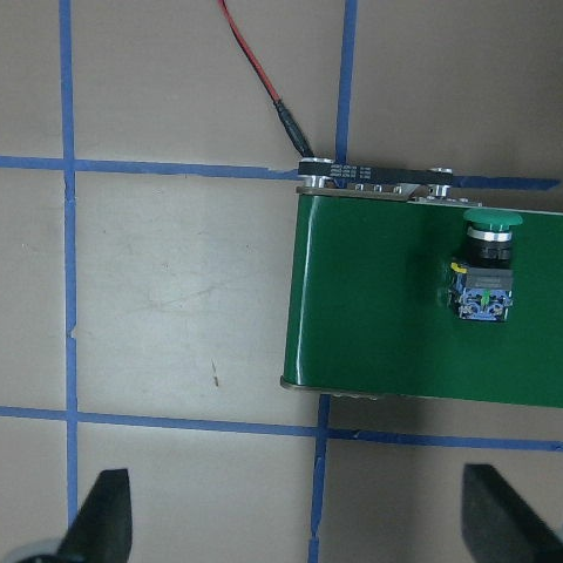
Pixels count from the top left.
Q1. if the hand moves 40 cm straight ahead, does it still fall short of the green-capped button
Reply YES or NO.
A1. NO

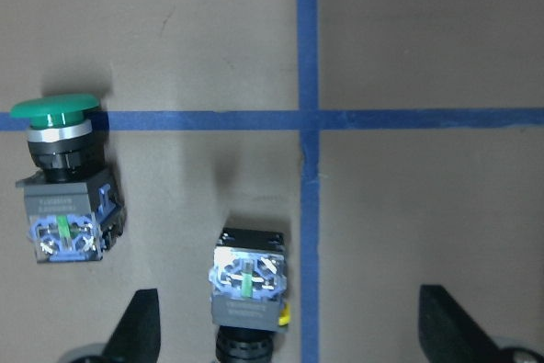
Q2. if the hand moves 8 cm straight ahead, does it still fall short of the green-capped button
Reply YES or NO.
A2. NO

